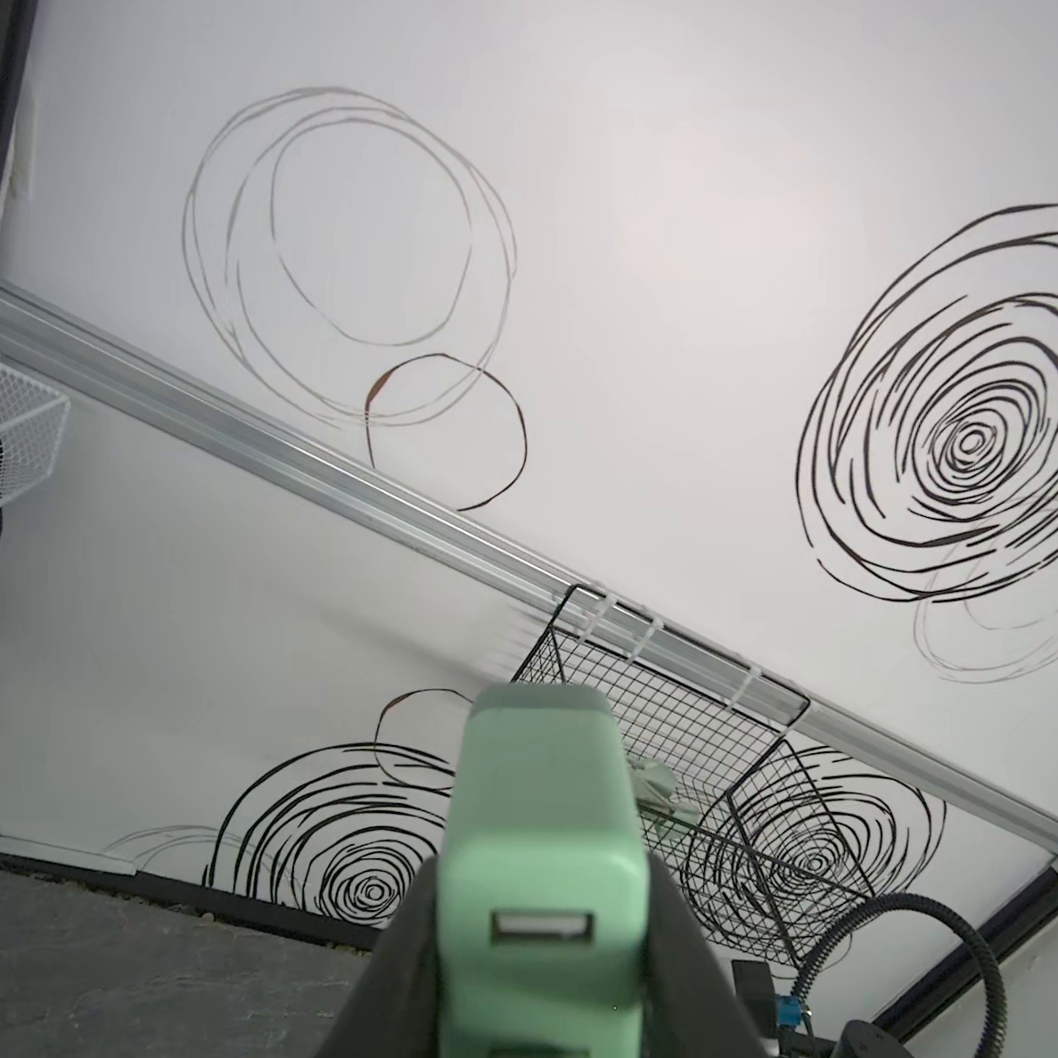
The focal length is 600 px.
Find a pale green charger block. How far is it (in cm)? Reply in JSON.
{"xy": [545, 861], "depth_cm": 7.0}
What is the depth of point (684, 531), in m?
0.498
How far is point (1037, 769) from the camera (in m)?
0.677
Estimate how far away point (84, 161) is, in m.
0.352
